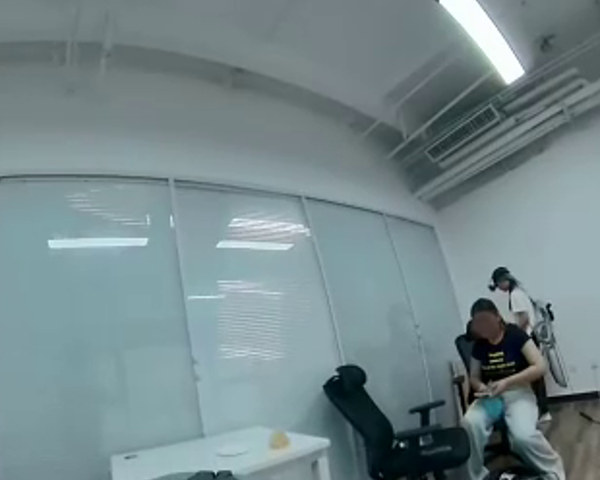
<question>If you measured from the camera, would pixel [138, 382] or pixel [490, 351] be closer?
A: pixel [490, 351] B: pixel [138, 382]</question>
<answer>B: pixel [138, 382]</answer>
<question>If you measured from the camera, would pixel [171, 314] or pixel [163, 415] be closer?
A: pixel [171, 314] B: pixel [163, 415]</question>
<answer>B: pixel [163, 415]</answer>
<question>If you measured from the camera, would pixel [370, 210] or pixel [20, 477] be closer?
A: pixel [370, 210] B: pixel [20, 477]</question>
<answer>B: pixel [20, 477]</answer>
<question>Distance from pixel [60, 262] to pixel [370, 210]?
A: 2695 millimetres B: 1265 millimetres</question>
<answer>A: 2695 millimetres</answer>
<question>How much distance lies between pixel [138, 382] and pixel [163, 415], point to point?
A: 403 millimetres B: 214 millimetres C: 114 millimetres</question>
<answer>B: 214 millimetres</answer>
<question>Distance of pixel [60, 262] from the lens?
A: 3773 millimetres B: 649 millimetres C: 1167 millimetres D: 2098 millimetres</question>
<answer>C: 1167 millimetres</answer>
